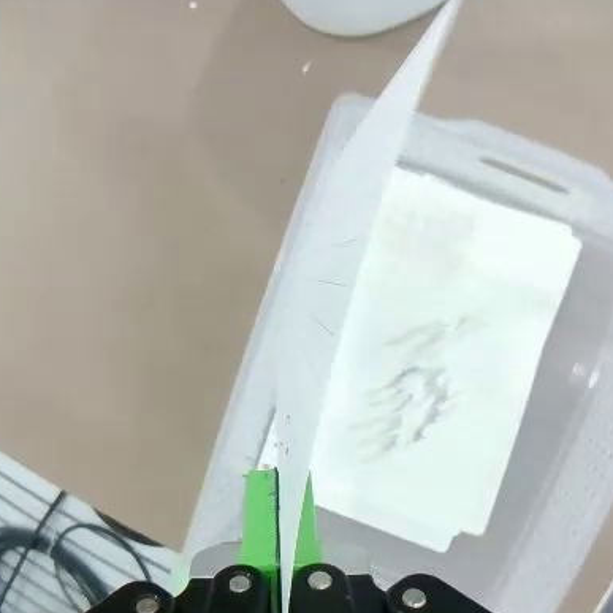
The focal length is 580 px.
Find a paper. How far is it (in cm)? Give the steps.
Position in the image: (463, 279)
Edge pixels: (379, 528), (489, 202)
Size in pixels = √((489 − 379)² + (528 − 202)²) = 344 px
Real size ≈ 22.3 cm
Distance = focal length × real size ÷ size in pixels = 580 × 22.3 ÷ 344 = 37.6 cm
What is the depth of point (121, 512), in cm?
41.3
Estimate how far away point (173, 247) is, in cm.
38.0
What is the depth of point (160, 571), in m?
0.574
